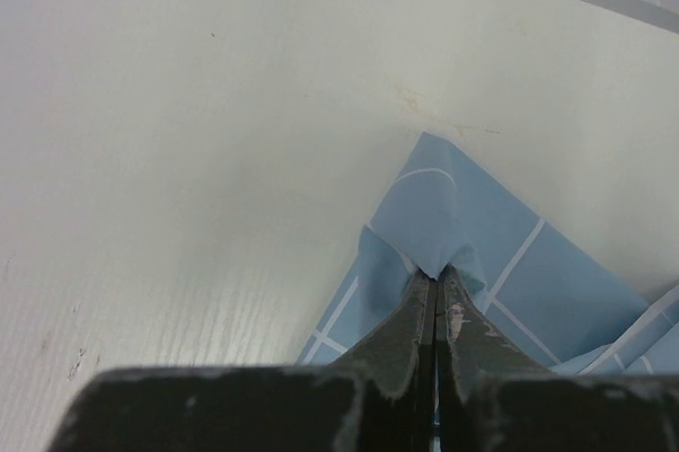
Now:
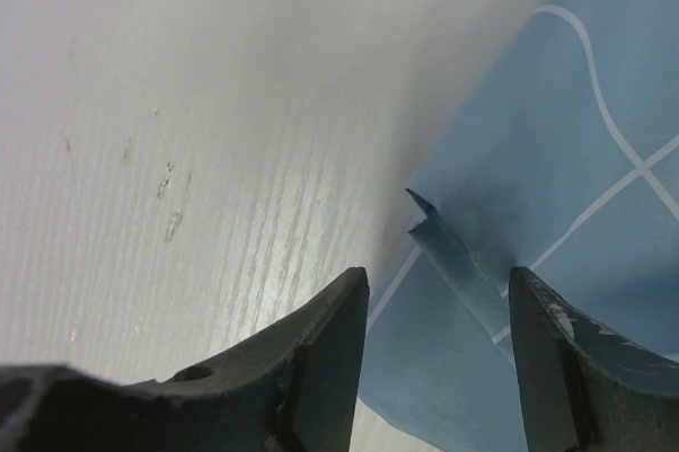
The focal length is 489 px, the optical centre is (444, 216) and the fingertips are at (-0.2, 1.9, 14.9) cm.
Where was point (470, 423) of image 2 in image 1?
out of view
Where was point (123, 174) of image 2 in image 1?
[39, 362]
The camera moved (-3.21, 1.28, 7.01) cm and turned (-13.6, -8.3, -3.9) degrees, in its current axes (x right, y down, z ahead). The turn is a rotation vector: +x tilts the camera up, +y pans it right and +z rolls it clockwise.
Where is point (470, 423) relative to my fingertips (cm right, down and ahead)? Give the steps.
In image 1: out of view, so can't triangulate
Estimated depth ~ 16.9 cm
Right of the camera = (x - centre x) * depth / focal length = (470 - 444) * 16.9 / 489 = 0.9 cm
Down from the camera = (y - centre y) * depth / focal length = (423 - 216) * 16.9 / 489 = 7.2 cm
From the fingertips = (right, down, depth) - fingertips = (0.9, 7.2, 16.9) - (-0.2, 1.9, 14.9) = (1.1, 5.3, 2.0) cm
Between the fingers? no
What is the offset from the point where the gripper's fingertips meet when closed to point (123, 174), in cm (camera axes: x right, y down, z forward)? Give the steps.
In image 1: (39, 362)
Lens distortion: small, but the point shifts too little to triangulate reliably
Estimated depth ~ 16.3 cm
Right of the camera = (x - centre x) * depth / focal length = (123 - 444) * 16.3 / 489 = -10.7 cm
Down from the camera = (y - centre y) * depth / focal length = (174 - 216) * 16.3 / 489 = -1.4 cm
From the fingertips = (right, down, depth) - fingertips = (-10.7, -1.4, 16.3) - (-0.2, 1.9, 14.9) = (-10.5, -3.3, 1.4) cm
Between the fingers? no
